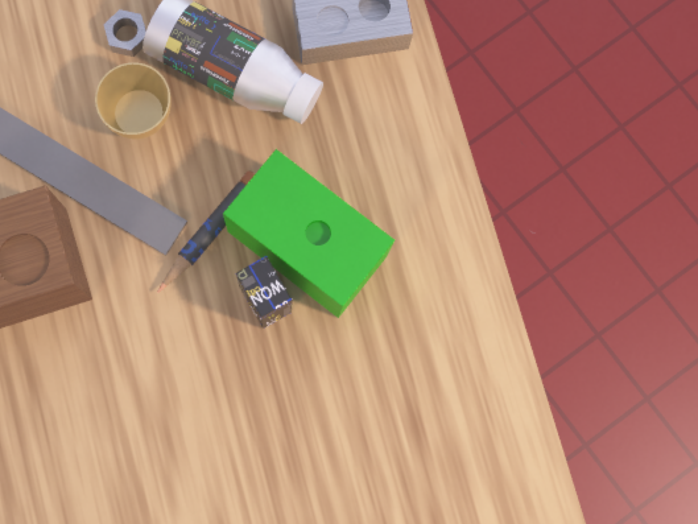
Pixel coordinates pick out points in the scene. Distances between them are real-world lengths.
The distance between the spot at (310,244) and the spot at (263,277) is 35 mm.
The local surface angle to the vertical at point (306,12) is 90°.
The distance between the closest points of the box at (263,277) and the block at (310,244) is 4 mm.
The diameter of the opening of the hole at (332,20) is 21 mm.
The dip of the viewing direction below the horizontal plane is 80°.
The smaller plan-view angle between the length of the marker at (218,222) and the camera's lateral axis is 52°.
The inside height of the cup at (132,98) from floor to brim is 31 mm.
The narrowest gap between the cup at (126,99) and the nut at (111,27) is 19 mm.
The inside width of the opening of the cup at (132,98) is 45 mm.
